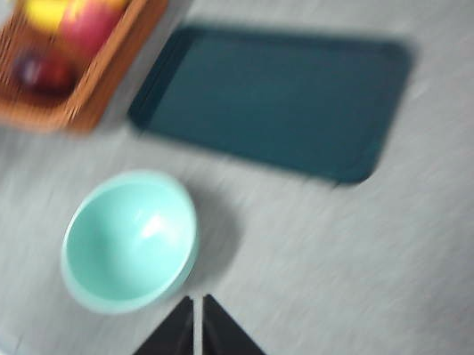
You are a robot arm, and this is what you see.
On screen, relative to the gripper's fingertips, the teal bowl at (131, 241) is higher.
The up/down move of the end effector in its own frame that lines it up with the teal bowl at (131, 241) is 3.7 inches down.
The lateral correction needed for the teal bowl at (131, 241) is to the left.
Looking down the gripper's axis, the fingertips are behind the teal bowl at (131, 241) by 9.7 inches.
